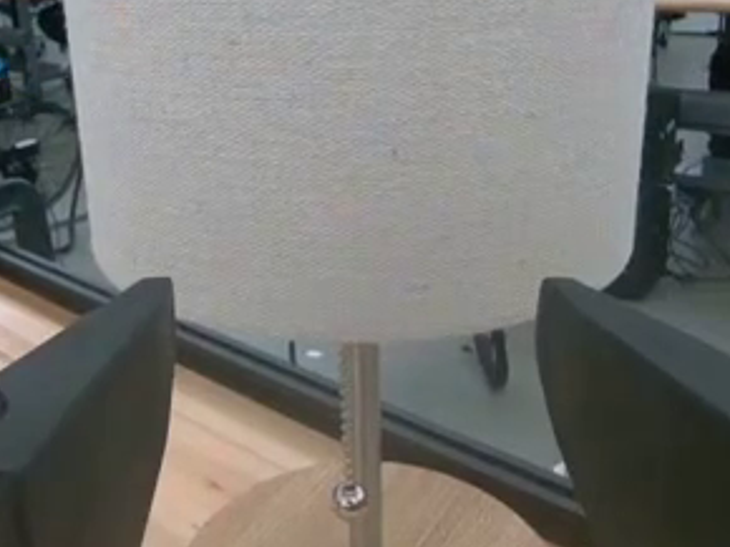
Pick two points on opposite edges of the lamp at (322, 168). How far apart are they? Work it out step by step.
Actual size ≈ 13.3 cm
Edge pixels: (86, 168), (635, 168)
Size in pixels = 635 - 86 = 549 px
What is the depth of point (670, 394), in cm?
7.6
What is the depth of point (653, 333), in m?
0.087
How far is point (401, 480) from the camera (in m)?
0.352
